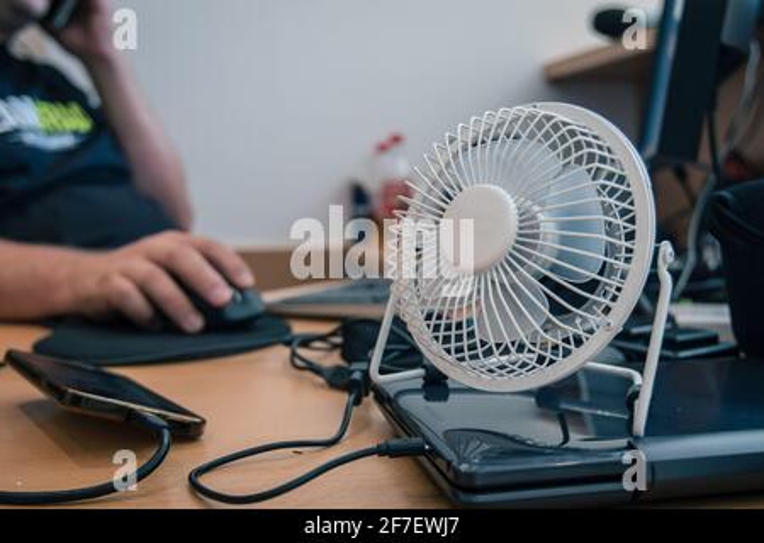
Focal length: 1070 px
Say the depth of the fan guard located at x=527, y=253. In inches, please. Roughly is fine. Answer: 21
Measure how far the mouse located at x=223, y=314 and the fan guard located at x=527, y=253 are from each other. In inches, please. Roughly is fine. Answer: 13
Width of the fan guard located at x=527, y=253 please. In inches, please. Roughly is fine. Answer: 6
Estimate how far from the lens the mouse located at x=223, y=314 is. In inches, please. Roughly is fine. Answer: 31
